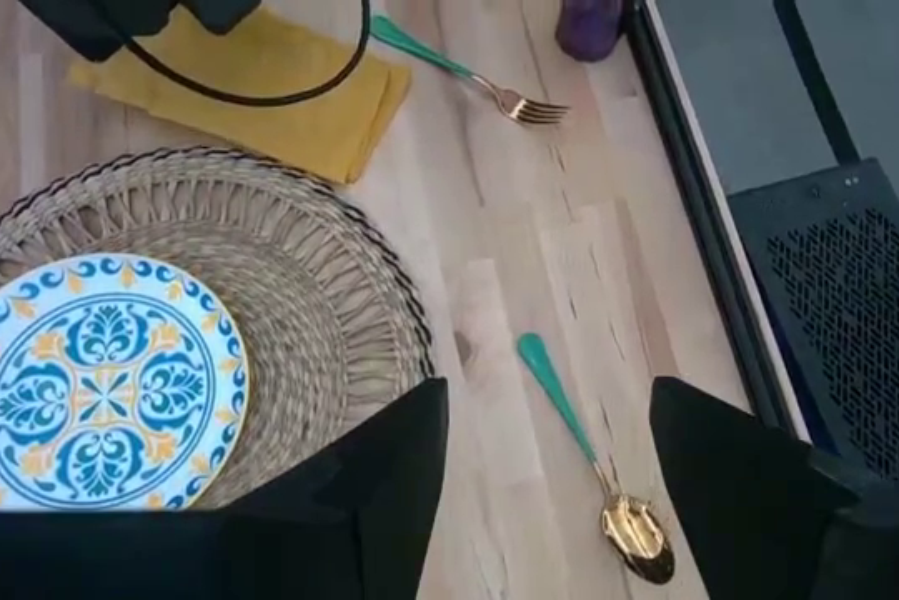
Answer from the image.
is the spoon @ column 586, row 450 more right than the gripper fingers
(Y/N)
Y.
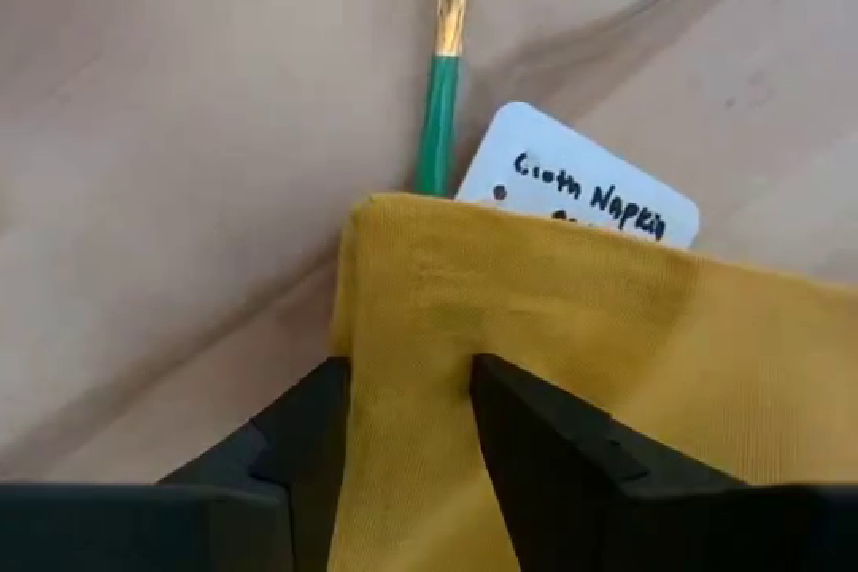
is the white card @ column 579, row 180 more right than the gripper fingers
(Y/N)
Y.
